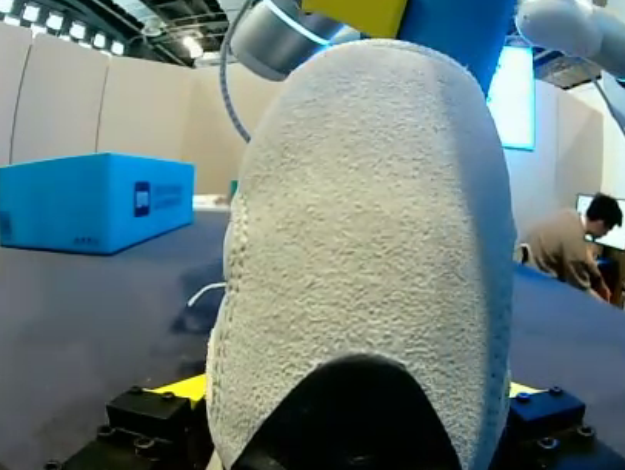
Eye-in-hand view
Question: Is the point at [564, 83] less than 200 centimetres from the camera?
Answer: no

Question: Who is nearer to the camera, the point at [353, 258] or the point at [150, 230]? Answer in a sentence.
Answer: The point at [353, 258] is closer to the camera.

Question: Of the point at [110, 369] and the point at [513, 68], which lies nearer to the camera? Answer in a sentence.
Answer: The point at [110, 369] is nearer.

